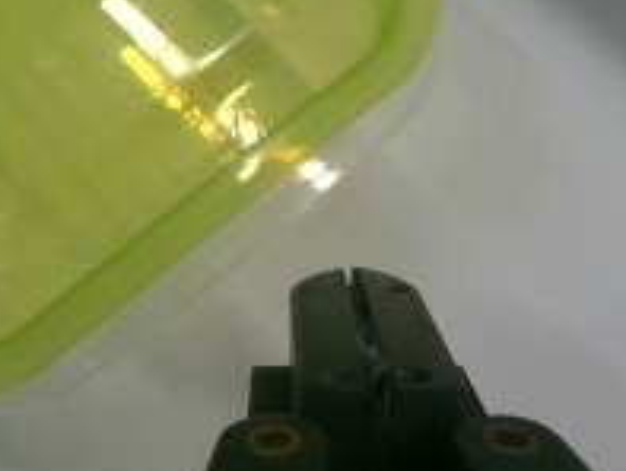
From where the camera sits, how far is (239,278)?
151 millimetres

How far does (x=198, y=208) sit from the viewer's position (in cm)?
15.5

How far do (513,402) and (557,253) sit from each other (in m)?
0.04

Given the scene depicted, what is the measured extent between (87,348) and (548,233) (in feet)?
0.34

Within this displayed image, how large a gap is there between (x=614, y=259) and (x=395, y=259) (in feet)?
0.16

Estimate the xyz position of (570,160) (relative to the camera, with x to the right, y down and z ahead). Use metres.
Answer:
(0.058, -0.017, 0.161)

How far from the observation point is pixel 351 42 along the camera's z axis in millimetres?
170

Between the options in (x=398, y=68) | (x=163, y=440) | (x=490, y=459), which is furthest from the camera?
(x=398, y=68)

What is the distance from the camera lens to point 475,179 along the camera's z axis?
15.9 centimetres

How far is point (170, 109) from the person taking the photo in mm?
164

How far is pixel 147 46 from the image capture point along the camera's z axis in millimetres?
169

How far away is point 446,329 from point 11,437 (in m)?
0.10

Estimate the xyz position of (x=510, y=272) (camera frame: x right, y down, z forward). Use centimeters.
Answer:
(4.3, 0.8, 15.2)

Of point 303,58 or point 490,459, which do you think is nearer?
point 490,459

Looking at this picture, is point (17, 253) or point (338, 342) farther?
point (17, 253)

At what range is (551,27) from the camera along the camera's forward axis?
0.17 metres

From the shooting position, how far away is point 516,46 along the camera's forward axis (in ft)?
0.56

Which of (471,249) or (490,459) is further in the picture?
(471,249)

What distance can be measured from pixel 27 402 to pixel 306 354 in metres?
0.09

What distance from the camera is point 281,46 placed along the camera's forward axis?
16.9 cm

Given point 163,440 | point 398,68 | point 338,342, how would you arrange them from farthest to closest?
point 398,68 → point 163,440 → point 338,342

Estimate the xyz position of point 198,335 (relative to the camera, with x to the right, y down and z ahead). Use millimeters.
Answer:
(-25, 22, 147)

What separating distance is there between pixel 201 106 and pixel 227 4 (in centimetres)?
2.8
